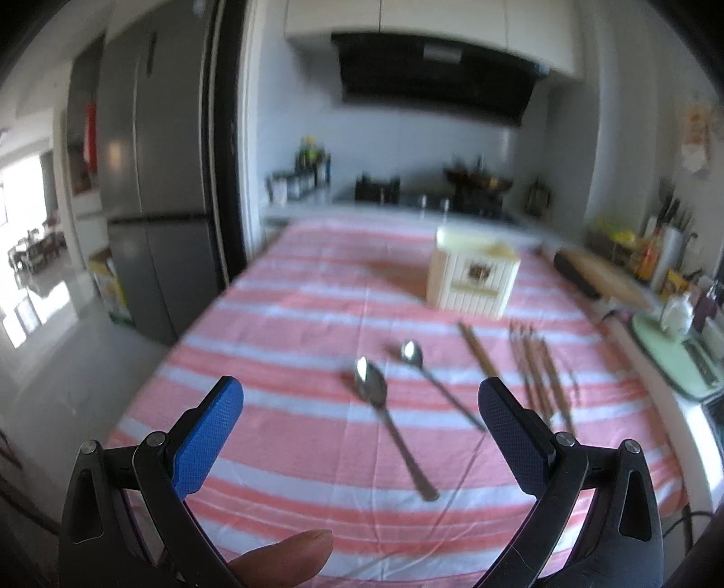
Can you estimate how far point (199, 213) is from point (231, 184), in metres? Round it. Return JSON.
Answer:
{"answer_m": 0.20}
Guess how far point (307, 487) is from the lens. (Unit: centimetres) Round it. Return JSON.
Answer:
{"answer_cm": 23}
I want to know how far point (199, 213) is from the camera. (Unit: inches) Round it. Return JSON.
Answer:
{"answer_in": 35}
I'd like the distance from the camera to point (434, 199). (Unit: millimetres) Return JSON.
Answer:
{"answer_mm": 1160}
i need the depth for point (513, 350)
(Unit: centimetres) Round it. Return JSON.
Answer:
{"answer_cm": 43}
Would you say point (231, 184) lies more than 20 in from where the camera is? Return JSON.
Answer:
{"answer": true}
